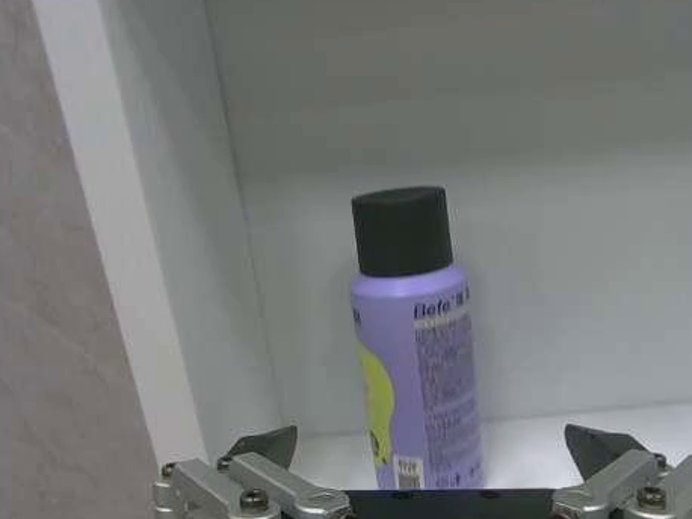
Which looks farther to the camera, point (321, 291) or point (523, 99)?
point (321, 291)

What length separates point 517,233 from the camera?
0.832 feet

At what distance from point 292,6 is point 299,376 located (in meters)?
0.16

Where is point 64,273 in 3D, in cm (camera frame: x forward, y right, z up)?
(28.9, -13.1, -0.7)

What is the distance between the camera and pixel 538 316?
0.853 feet

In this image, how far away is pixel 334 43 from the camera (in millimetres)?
243

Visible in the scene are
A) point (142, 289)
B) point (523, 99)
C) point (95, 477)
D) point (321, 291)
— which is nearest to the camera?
point (142, 289)

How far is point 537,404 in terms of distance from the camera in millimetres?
269

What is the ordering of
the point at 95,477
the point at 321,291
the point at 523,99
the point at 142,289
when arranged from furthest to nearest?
the point at 95,477
the point at 321,291
the point at 523,99
the point at 142,289

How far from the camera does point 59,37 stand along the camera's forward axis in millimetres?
167

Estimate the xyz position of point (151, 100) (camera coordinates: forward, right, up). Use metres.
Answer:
(0.189, -0.058, 0.048)

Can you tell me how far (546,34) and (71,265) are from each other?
23.2 centimetres

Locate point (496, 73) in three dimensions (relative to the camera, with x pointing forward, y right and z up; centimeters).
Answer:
(24.1, 6.1, 7.5)

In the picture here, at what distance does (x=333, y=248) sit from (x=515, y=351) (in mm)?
95

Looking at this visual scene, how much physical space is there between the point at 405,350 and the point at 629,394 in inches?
5.11

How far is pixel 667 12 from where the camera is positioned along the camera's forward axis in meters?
0.23

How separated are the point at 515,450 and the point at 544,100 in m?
0.15

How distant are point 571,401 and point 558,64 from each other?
0.489 feet

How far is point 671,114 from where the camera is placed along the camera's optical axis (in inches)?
9.31

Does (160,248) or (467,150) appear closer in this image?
(160,248)

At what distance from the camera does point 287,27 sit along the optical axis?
24.3 centimetres

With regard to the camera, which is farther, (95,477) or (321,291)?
(95,477)

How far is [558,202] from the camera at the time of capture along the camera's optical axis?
24.8 cm
